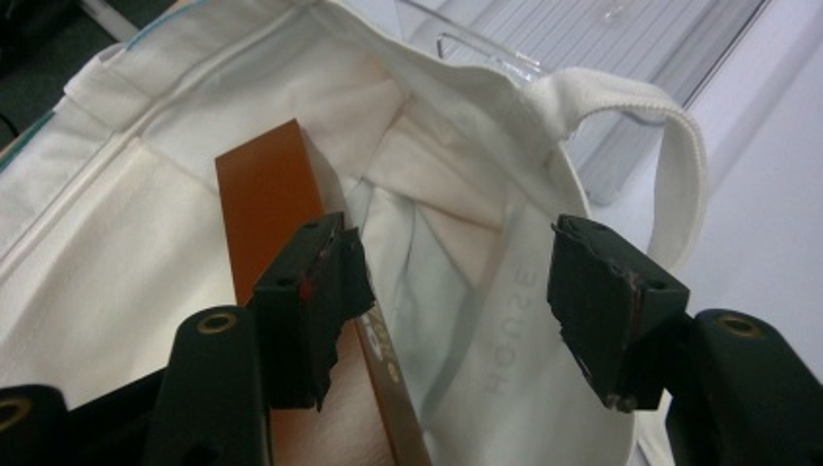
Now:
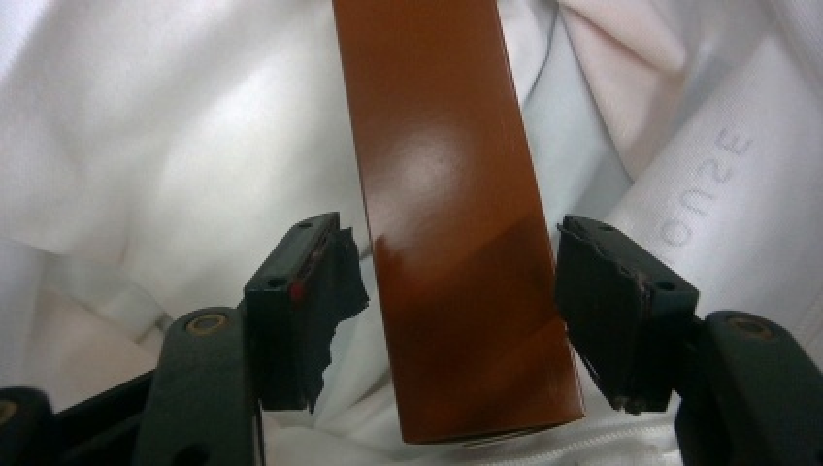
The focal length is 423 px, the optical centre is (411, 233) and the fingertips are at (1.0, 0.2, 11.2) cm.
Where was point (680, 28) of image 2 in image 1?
[495, 196]
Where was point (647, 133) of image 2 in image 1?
[487, 274]
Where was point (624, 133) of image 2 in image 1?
[475, 277]
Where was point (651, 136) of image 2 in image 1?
[491, 278]
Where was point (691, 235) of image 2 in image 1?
[514, 355]
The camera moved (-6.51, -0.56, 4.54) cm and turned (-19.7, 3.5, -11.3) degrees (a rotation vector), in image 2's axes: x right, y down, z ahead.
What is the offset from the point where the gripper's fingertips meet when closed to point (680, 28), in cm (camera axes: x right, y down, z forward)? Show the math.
In image 1: (495, 196)
Lens distortion: small
With the camera's turn undone = (495, 196) rotated by (19.7, -3.5, 11.3) degrees = (496, 58)
Shift in x = 496 - 680 = -184 px
Pixels from centre = 496 - 411 = 85 px
Depth = (focal length × move right - pixels from centre × move ahead) / shift = (423 × (-6.51) - 85 × 4.54) / (-184) = (-2753.73 - 385.9) / (-184) = -3139.63 / (-184) = 17.1 cm
Right of the camera ≈ 11.0 cm
Down from the camera ≈ -8.4 cm
From the fingertips = (right, down, depth) - fingertips = (11.0, -8.4, 17.1) - (1.0, 0.2, 11.2) = (10.0, -8.6, 5.9) cm
Between the fingers? no
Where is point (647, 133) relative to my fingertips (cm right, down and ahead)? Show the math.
In image 1: (487, 274)
Lens distortion: small
With the camera's turn undone = (487, 274) rotated by (19.7, -3.5, 11.3) degrees = (467, 139)
Shift in x = 467 - 647 = -180 px
Pixels from centre = 467 - 411 = 56 px
Depth = (focal length × move right - pixels from centre × move ahead) / shift = (423 × (-6.51) - 56 × 4.54) / (-180) = (-2753.73 - 254.24) / (-180) = -3007.97 / (-180) = 16.7 cm
Right of the camera = (x - centre x) × depth / focal length = (647 - 411) × 16.7 / 423 = 9.3 cm
Down from the camera = (y - centre y) × depth / focal length = (133 - 233) × 16.7 / 423 = -3.9 cm
From the fingertips = (right, down, depth) - fingertips = (9.3, -3.9, 16.7) - (1.0, 0.2, 11.2) = (8.3, -4.1, 5.5) cm
Between the fingers? no
